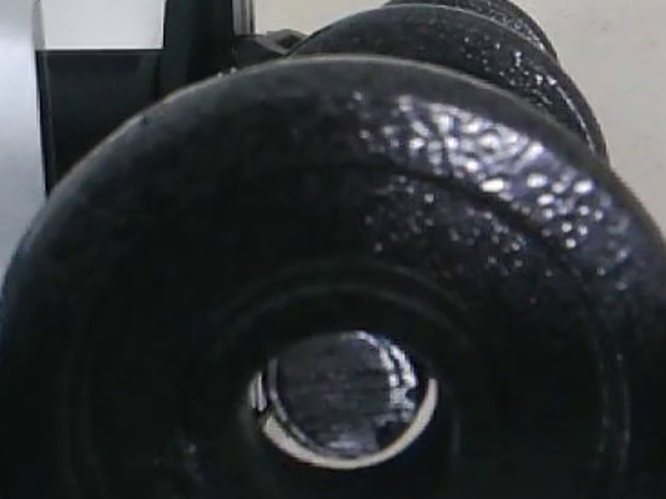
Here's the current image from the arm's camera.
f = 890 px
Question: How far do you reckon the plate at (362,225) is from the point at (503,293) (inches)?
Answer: Roughly 0.6 in in a straight line.

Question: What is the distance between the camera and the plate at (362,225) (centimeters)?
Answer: Its depth is about 9.1 cm.

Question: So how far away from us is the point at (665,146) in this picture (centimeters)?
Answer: I'd say 34.8 cm.

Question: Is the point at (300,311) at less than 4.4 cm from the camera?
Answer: No

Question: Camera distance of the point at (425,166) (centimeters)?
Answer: Around 8.9 cm.

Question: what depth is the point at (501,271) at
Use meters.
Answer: The depth is 0.091 m.

